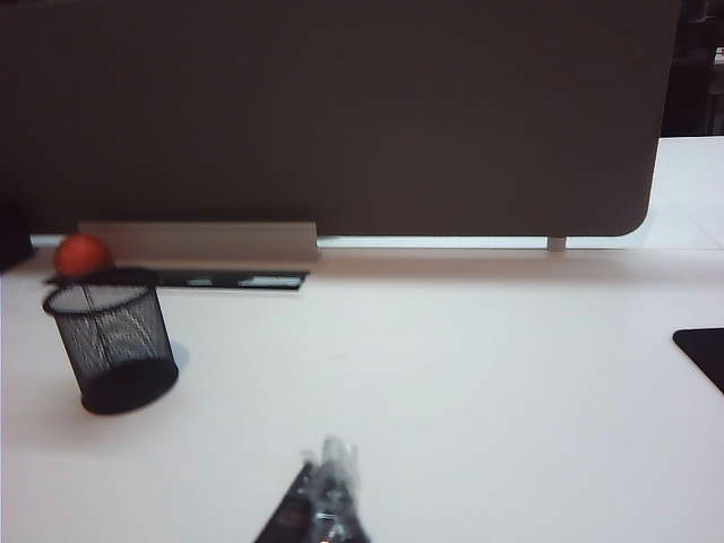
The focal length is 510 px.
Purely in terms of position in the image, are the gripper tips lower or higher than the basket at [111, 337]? lower
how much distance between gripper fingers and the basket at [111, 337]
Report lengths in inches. 15.2 inches
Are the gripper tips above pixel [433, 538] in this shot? yes
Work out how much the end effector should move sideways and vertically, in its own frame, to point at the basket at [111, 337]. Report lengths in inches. left 8.2 inches; down 7.4 inches
